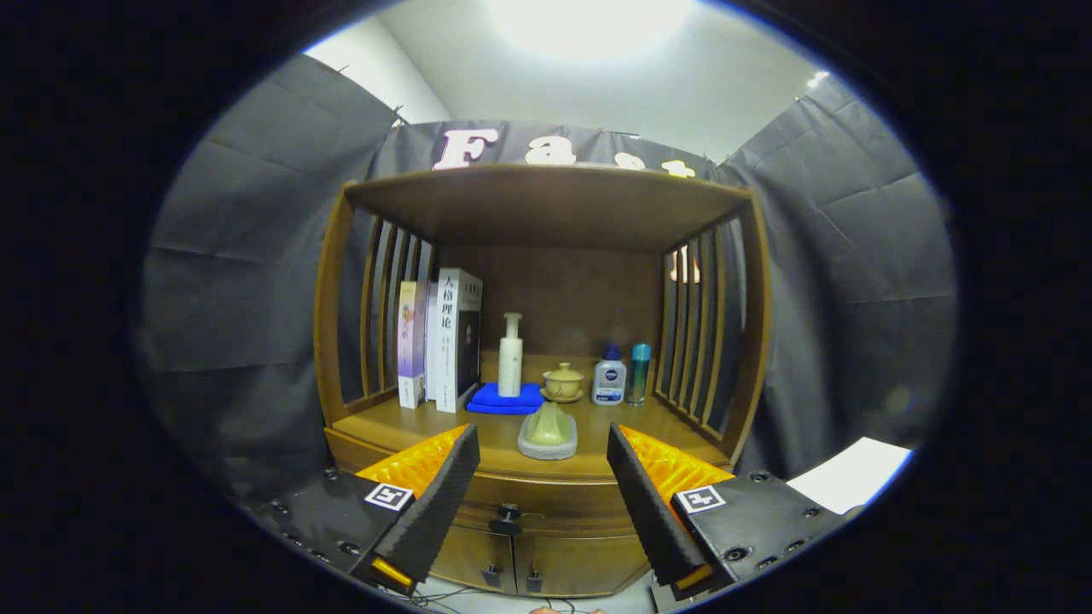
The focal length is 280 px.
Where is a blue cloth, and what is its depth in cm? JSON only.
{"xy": [487, 402], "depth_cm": 43.4}
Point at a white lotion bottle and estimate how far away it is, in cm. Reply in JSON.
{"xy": [509, 369], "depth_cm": 49.7}
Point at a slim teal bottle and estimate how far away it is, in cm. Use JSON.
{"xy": [642, 352], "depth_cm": 50.4}
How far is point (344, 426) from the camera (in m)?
0.27
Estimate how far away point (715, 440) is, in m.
0.31
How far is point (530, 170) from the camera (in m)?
0.27
